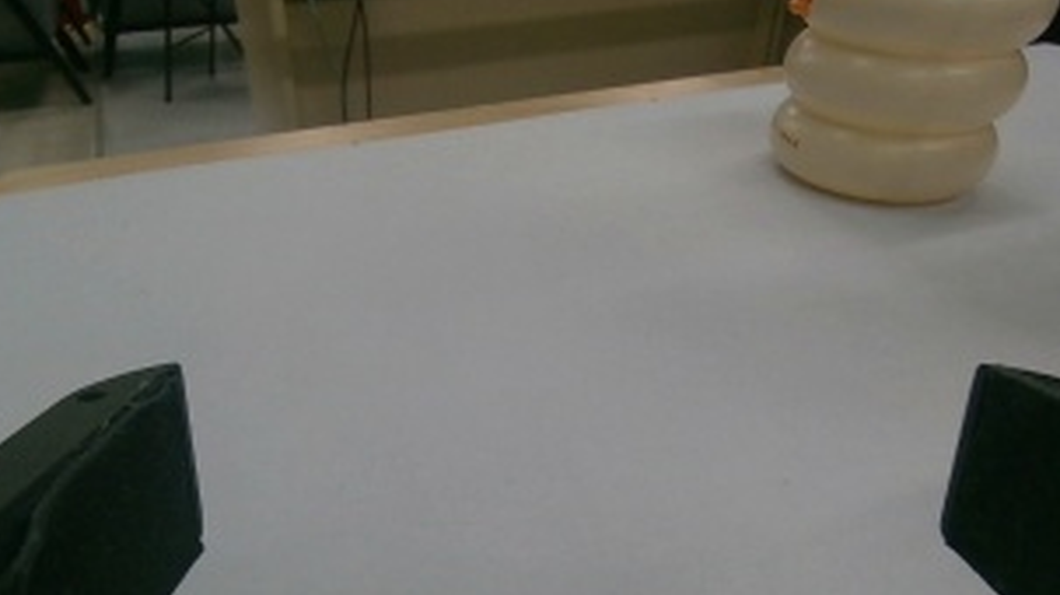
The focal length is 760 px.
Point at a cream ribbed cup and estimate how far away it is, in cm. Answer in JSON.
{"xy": [918, 78], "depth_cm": 31.9}
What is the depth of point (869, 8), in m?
0.32
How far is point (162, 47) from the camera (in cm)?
341.6
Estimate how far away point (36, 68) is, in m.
3.34
